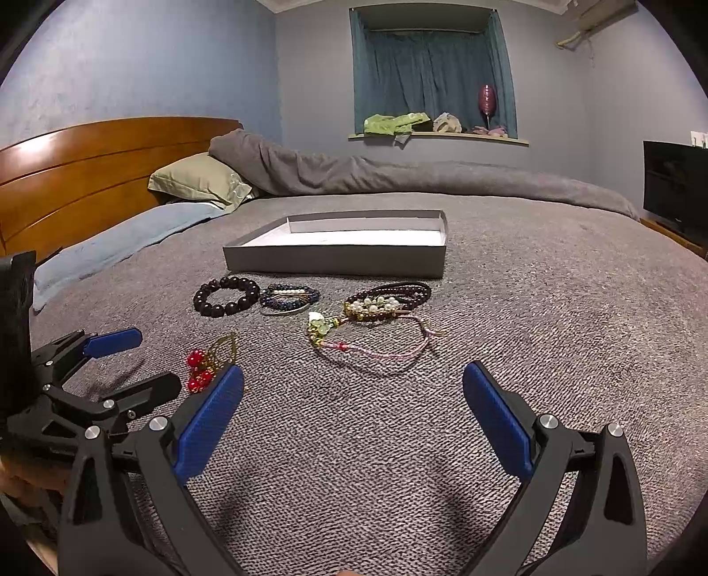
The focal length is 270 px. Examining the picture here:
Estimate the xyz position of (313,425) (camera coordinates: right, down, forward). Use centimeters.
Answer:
(-2.1, 8.0, 14.7)

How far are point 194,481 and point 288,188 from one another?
1090mm

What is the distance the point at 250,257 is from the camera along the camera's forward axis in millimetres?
334

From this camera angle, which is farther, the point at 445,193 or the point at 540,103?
the point at 540,103

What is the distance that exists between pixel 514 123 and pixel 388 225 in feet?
7.616

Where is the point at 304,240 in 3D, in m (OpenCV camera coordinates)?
(-0.078, -0.086, 0.457)

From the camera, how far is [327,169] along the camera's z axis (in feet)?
3.313

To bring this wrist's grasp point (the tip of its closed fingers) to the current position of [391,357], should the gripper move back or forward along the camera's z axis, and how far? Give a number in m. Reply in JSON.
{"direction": "forward", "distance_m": 0.047}

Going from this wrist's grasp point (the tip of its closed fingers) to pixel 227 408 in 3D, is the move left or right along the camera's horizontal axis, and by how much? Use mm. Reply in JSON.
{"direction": "left", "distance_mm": 48}

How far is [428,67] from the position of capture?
2.079 meters

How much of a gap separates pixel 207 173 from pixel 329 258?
39.05 inches

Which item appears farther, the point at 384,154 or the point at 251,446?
the point at 384,154

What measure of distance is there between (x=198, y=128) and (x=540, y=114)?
267.4 centimetres

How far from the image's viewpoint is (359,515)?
99 millimetres

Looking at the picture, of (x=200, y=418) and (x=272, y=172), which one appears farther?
(x=272, y=172)

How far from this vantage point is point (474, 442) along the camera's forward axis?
0.121 metres

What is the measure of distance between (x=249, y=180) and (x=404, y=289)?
1.071 m

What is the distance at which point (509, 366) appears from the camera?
15.1 cm

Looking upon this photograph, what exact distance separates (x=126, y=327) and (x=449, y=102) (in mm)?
3133

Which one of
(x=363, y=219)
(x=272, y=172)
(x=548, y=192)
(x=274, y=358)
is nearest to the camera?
(x=274, y=358)

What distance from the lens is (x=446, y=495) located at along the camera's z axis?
10.0cm

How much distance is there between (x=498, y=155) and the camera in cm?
191.0

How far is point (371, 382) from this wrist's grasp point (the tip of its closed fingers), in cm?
4.4

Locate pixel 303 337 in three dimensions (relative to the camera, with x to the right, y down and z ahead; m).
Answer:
(-0.035, 0.036, 0.202)

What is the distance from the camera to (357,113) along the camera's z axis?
2.040 meters

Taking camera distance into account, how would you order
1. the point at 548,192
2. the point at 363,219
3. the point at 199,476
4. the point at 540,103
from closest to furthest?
1. the point at 199,476
2. the point at 363,219
3. the point at 548,192
4. the point at 540,103

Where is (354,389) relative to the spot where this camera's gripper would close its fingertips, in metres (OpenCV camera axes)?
(0.002, 0.025, 0.034)
